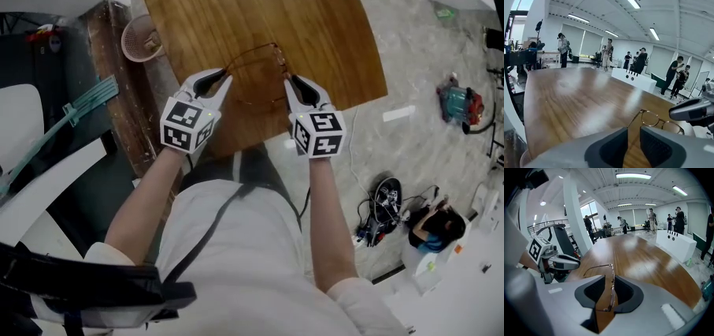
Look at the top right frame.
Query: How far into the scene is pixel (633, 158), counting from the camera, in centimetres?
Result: Somewhere near 10.7cm.
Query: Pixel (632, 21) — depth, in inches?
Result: Pixel (632, 21) sits about 100.0in away.
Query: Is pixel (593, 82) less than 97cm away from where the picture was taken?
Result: Yes.
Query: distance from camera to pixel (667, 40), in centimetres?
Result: 278.7cm.
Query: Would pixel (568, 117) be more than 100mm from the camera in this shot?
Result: Yes.
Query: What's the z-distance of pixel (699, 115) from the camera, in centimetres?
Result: Somewhere near 7.4cm.
